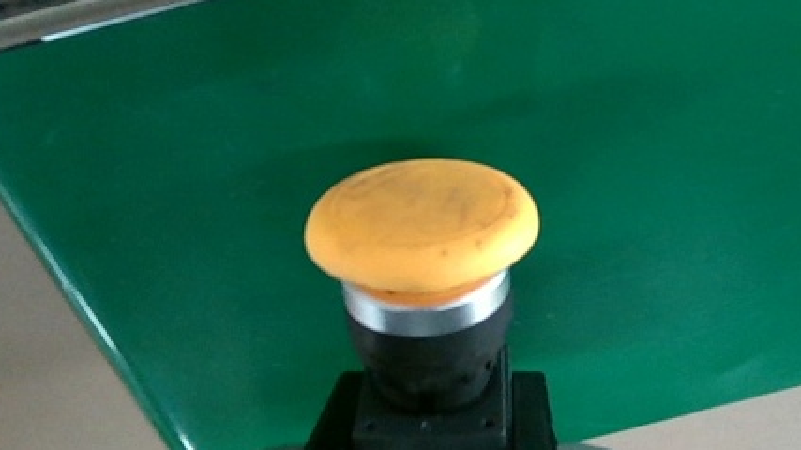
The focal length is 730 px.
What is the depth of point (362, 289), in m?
0.129
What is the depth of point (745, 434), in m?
0.323
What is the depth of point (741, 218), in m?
0.177
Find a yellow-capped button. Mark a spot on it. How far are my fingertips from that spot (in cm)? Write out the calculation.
Where the fingertips would meet: at (442, 414), depth: about 16.4 cm
Yellow-capped button: at (417, 233), depth: about 12.7 cm
Ahead = object depth - fingertip depth = 12.7 - 16.4 = -3.7 cm
Right of the fingertips: about -0.2 cm
Down from the fingertips: about -4.6 cm
Distance = sqrt(ahead^2 + right^2 + down^2) = sqrt((-3.7)^2 + (-0.2)^2 + (-4.6)^2) = 5.9 cm
